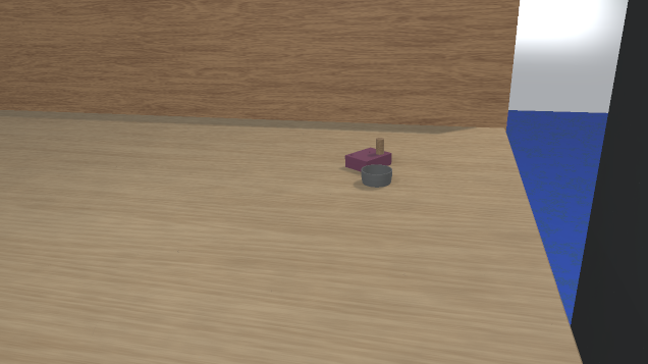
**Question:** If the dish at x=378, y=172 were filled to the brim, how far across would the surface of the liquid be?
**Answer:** about 56 millimeters

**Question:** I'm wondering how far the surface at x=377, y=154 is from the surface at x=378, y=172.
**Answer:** about 70 millimeters

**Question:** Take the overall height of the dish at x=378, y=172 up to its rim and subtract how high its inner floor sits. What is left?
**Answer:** about 19 millimeters

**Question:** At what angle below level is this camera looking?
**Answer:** about 21 deg

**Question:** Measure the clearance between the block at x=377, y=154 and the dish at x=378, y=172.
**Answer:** about 23 millimeters

